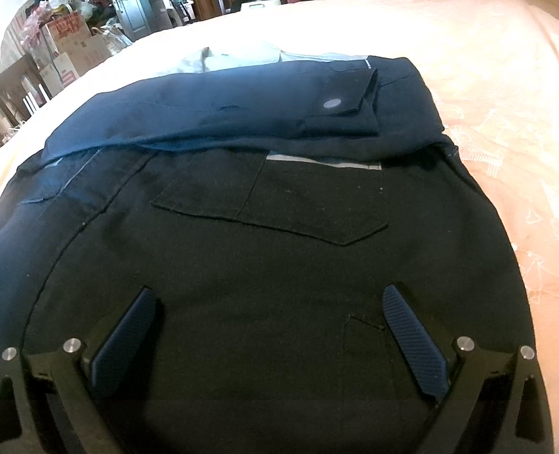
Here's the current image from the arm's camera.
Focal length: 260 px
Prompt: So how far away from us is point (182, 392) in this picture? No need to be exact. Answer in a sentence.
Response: Point (182, 392) lies at roughly 8 cm from the camera.

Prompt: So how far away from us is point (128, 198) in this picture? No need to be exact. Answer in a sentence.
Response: Point (128, 198) lies at roughly 15 cm from the camera.

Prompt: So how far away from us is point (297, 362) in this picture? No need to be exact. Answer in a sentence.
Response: Point (297, 362) lies at roughly 9 cm from the camera.

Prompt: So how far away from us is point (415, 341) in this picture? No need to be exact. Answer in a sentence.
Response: Point (415, 341) lies at roughly 7 cm from the camera.

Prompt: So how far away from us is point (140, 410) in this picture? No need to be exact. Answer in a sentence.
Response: Point (140, 410) lies at roughly 7 cm from the camera.

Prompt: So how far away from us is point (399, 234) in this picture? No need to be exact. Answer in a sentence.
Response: Point (399, 234) lies at roughly 12 cm from the camera.

